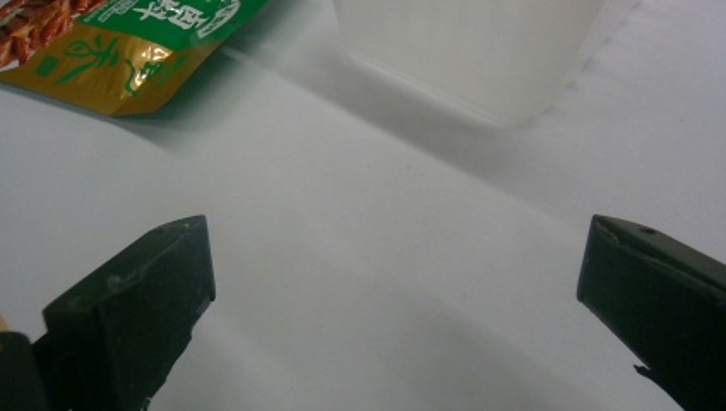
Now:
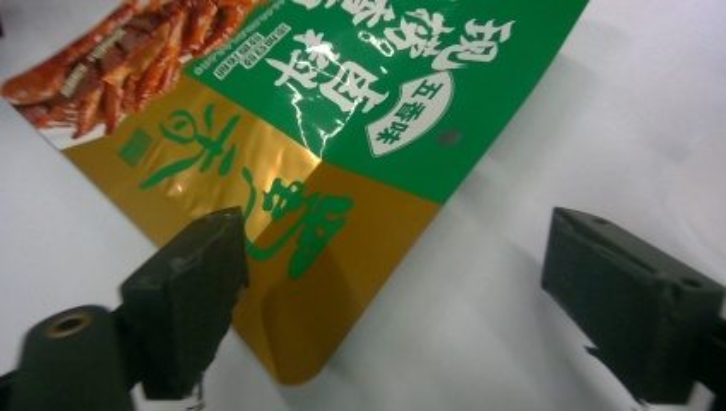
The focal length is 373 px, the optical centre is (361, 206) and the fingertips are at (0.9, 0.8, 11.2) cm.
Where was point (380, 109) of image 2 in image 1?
[204, 24]
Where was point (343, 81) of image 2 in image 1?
[182, 15]
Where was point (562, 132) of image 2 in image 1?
[304, 27]
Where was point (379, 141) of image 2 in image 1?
[202, 33]
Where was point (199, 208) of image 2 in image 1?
[99, 85]
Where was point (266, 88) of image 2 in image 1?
[134, 22]
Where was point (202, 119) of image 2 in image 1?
[94, 42]
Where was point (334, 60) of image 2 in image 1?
[176, 5]
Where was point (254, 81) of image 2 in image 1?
[126, 20]
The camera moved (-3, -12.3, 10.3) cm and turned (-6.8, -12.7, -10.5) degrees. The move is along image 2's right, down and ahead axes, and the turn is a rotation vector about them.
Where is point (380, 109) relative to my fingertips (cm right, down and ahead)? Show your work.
In image 1: (204, 24)
Lens distortion: small
Without the rotation = (204, 24) rotated by (6.8, 12.7, 10.5) degrees = (326, -41)
Parallax in y = -41 − 109 = -150 px
Pixels from centre = -41 − 206 = -247 px
Depth = (focal length × move down − pixels from centre × move ahead) / parallax = (373 × (-12.3) − (-247) × 10.3) / (-150) = (-4587.9 − (-2544.1)) / (-150) = -2043.8 / (-150) = 13.6 cm
Right of the camera = (x − centre x) × depth / focal length = (380 − 361) × 13.6 / 373 = 0.7 cm
Down from the camera = (y − centre y) × depth / focal length = (109 − 206) × 13.6 / 373 = -3.5 cm
From the fingertips = (right, down, depth) − fingertips = (0.7, -3.5, 13.6) − (0.9, 0.8, 11.2) = (-0.2, -4.3, 2.4) cm
Between the fingers? no
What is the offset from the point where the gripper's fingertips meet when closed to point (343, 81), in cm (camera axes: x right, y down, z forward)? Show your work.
In image 1: (182, 15)
Lens distortion: small
Without the rotation = (182, 15) rotated by (6.8, 12.7, 10.5) degrees = (307, -52)
Parallax in y = -52 − 81 = -133 px
Pixels from centre = -52 − 206 = -258 px
Depth = (focal length × move down − pixels from centre × move ahead) / parallax = (373 × (-12.3) − (-258) × 10.3) / (-133) = (-4587.9 − (-2657.4)) / (-133) = -1930.5 / (-133) = 14.5 cm
Right of the camera = (x − centre x) × depth / focal length = (343 − 361) × 14.5 / 373 = -0.7 cm
Down from the camera = (y − centre y) × depth / focal length = (81 − 206) × 14.5 / 373 = -4.9 cm
From the fingertips = (right, down, depth) − fingertips = (-0.7, -4.9, 14.5) − (0.9, 0.8, 11.2) = (-1.6, -5.7, 3.3) cm
Between the fingers? no
